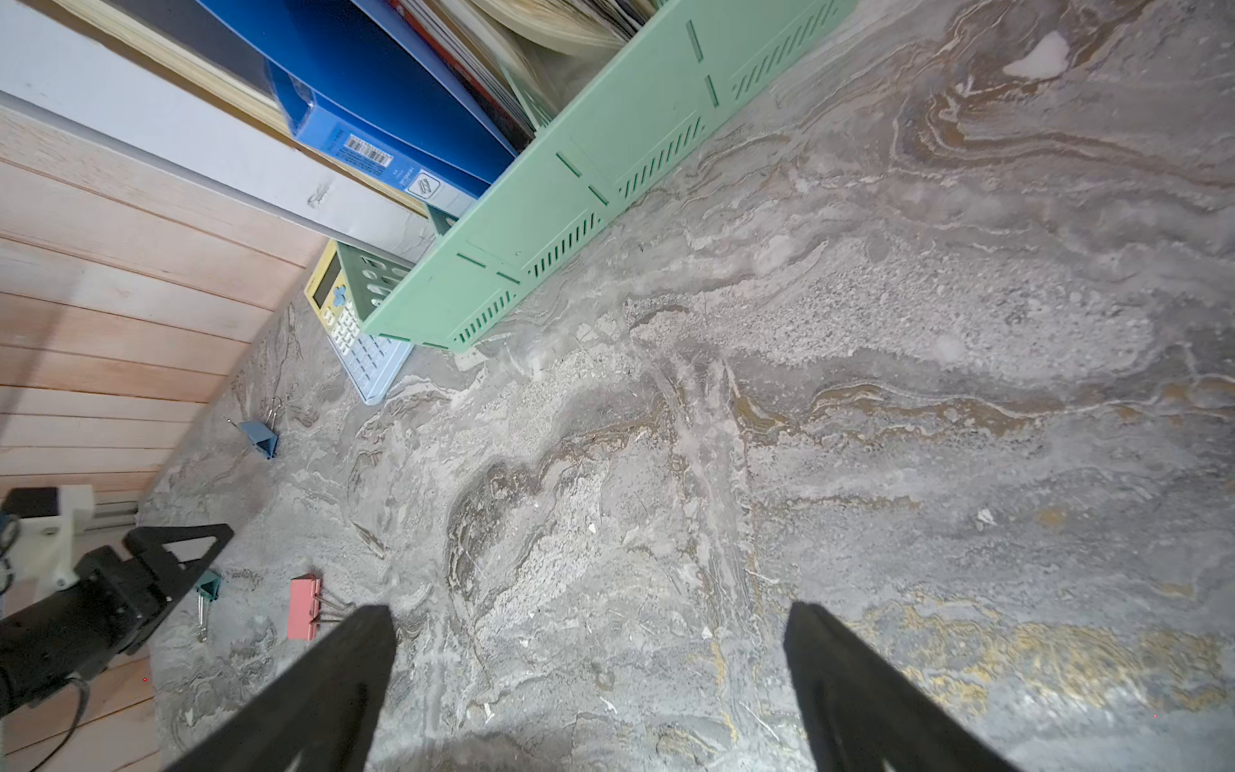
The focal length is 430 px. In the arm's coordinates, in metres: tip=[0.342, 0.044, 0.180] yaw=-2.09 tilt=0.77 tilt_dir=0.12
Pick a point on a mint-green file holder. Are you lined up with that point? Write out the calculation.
Mint-green file holder: pixel (714, 49)
Going straight down, the gripper lands at: (748, 516)
Offset right in the image ≈ 0.005 m (measured in the arm's xy plane; from this camera angle, the point appears left of the landing spot)
Offset up in the image ≈ 0.217 m
Image right, in the arm's axes = (cos(yaw), sin(yaw)) = (cos(-2.09), sin(-2.09)) = (-0.496, -0.868)
Image up, in the arm's axes = (-sin(yaw), cos(yaw)) = (0.868, -0.496)
Move = offset right · image right + offset up · image up = 0.005 · (-0.496, -0.868) + 0.217 · (0.868, -0.496) = (0.186, -0.112) m
Goal = tip + move = (0.342, 0.044) + (0.186, -0.112) = (0.528, -0.068) m
Distance to move = √(0.186² + (-0.112)²) = 0.217 m
Lined up (within 0.02 m)? 0.217 ≥ 0.02, so no
